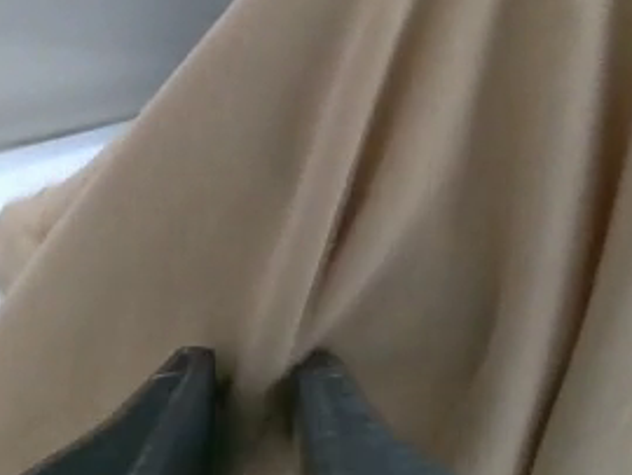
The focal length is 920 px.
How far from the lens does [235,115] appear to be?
0.436 ft

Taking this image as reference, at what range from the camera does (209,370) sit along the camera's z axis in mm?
132

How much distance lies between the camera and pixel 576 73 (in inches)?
5.03

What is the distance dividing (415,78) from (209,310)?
0.045 m

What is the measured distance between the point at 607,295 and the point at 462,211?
0.024 metres

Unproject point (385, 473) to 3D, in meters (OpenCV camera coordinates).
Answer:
(0.007, 0.024, 0.091)

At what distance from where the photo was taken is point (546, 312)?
5.17 inches

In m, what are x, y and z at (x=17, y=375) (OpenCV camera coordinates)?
(-0.046, 0.021, 0.140)

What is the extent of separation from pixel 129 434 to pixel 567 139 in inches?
2.82

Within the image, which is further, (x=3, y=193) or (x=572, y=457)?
(x=3, y=193)

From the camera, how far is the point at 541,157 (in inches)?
5.16

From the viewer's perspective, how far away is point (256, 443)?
0.444 ft

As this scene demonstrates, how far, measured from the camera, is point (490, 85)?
0.433 feet

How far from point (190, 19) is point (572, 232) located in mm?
650

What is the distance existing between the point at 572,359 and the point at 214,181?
0.058 meters

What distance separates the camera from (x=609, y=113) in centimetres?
13.0

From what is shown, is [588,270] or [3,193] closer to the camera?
[588,270]

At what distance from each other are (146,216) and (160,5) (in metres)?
0.607

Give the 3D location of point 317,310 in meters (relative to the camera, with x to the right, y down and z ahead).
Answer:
(0.000, 0.011, 0.135)

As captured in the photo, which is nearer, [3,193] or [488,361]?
[488,361]

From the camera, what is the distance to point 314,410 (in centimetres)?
11.3
